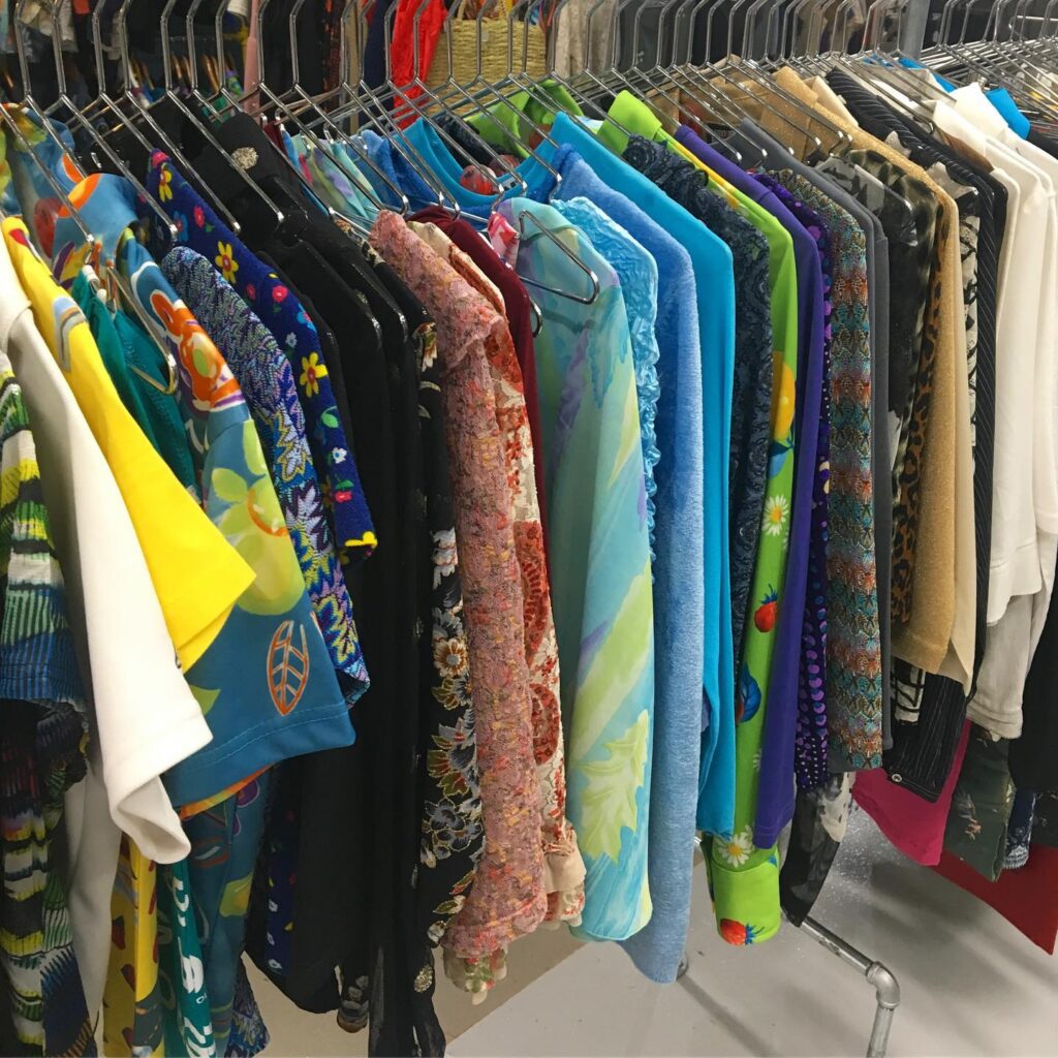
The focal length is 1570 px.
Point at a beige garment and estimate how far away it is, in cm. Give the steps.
Pixel: (940, 449)
Endpoints: (894, 149), (962, 678)
Apparent size = sqrt((962 - 894)**2 + (678 - 149)**2) = 533 px
Real size ~ 53.0 cm
Depth = focal length * real size / apparent size = 1570 * 53.0 / 533 = 156.1 cm
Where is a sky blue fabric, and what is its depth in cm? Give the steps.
Pixel: (688, 457)
Endpoints: (573, 121), (668, 977)
Apparent size = sqrt((668 - 573)**2 + (977 - 121)**2) = 861 px
Real size ~ 77.7 cm
Depth = focal length * real size / apparent size = 1570 * 77.7 / 861 = 141.7 cm
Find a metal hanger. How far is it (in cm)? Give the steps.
Pixel: (568, 254)
Endpoints: (519, 211), (589, 304)
Apparent size = sqrt((589 - 519)**2 + (304 - 211)**2) = 116 px
Real size ~ 10.0 cm
Depth = focal length * real size / apparent size = 1570 * 10.0 / 116 = 135.3 cm
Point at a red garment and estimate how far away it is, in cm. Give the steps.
Pixel: (512, 313)
Endpoints: (436, 206), (543, 535)
Apparent size = sqrt((543 - 436)**2 + (535 - 206)**2) = 346 px
Real size ~ 29.4 cm
Depth = focal length * real size / apparent size = 1570 * 29.4 / 346 = 133.4 cm
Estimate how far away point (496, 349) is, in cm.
126.9
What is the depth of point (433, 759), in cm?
129.6
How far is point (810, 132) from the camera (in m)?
1.66
